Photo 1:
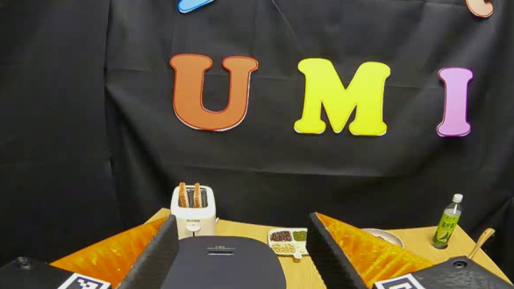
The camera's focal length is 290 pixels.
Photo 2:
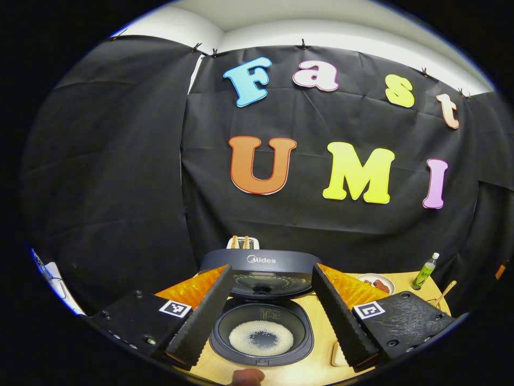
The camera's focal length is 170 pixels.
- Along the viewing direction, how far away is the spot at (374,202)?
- about 654 millimeters
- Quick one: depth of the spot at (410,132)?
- about 537 millimeters
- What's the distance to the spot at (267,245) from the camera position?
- about 801 millimeters
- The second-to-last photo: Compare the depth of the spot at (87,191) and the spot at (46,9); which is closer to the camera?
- the spot at (46,9)
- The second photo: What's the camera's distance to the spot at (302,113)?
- about 691 millimeters
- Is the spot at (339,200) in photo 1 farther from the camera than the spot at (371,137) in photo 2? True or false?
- true
